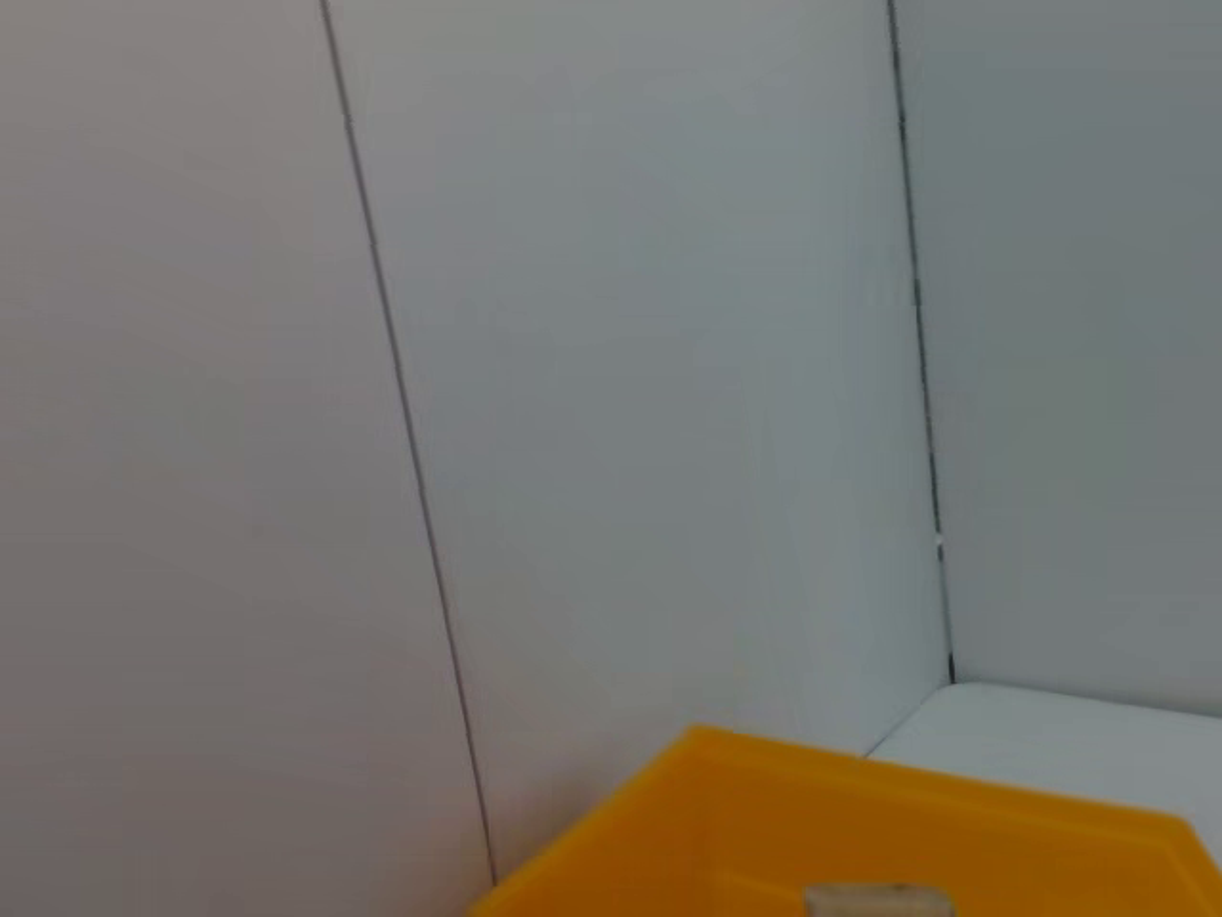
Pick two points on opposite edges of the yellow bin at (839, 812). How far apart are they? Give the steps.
Actual size ≈ 19.8 cm
Edges: (579, 823), (1186, 823)
Size in pixels = 1186 − 579 = 607 px
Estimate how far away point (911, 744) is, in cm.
68.5
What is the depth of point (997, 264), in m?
0.68
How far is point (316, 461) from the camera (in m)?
0.39
